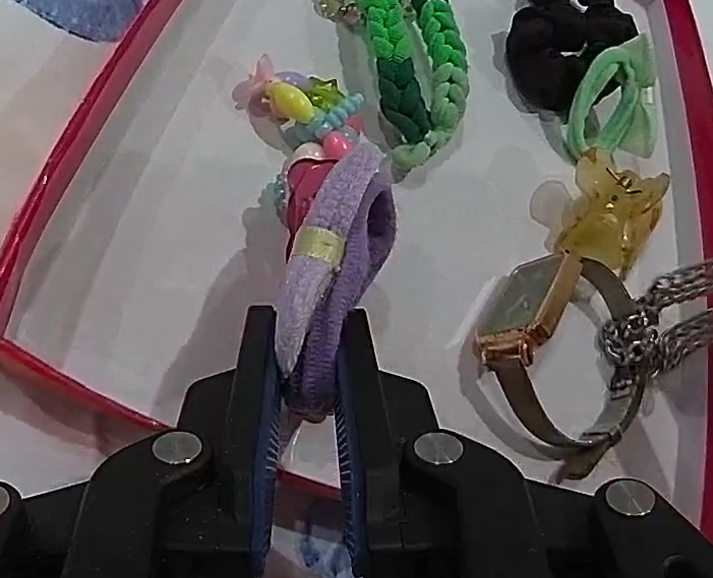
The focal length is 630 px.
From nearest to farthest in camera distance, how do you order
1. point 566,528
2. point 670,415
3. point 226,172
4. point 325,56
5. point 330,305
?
point 566,528 < point 330,305 < point 226,172 < point 325,56 < point 670,415

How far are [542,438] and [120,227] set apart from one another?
122mm

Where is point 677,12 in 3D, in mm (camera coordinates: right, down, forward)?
(172, -135, 274)

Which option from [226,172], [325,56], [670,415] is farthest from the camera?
[670,415]

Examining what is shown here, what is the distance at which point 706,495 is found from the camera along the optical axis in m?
0.179

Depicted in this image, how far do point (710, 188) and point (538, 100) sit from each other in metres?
0.085

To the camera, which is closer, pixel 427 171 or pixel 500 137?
pixel 427 171

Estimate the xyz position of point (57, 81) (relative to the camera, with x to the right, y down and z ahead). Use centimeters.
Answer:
(-7.1, -4.7, 13.1)

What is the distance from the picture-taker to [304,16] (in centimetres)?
18.2

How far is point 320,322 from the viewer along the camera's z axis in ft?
0.377

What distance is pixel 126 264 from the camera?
13.3 centimetres

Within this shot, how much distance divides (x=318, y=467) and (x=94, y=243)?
7.1cm

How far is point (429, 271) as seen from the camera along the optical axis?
0.174m

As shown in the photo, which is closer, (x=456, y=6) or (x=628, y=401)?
(x=628, y=401)

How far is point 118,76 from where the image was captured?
125mm

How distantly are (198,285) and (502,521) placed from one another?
9.2 cm

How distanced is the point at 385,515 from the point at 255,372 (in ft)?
0.116

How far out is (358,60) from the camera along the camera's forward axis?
18.6 cm

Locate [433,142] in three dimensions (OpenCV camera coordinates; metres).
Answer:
(0.023, -0.042, 0.180)

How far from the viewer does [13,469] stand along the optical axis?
0.106 m

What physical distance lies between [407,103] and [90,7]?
9.3 centimetres

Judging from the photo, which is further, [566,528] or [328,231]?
[328,231]

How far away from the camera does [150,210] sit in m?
0.139
